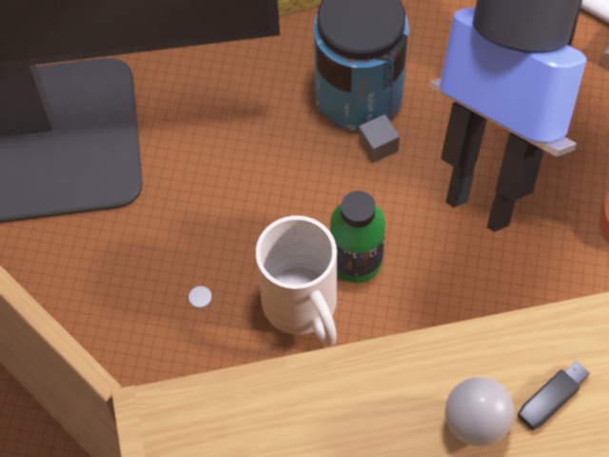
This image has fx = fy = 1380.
[INFO] the mug at column 298, row 263 camera range: 1.27 m
[INFO] depth to the ball at column 479, row 411: 0.83 m
[INFO] the plug at column 552, row 396 → the mug at column 298, row 263 length: 0.44 m
[INFO] closest between the plug at column 552, row 396 and the coin at column 200, row 296: the plug
[INFO] pixel column 330, row 78 observed depth: 1.28 m
[INFO] nearest to cam (pixel column 60, row 390|pixel column 521, row 209): pixel column 60, row 390
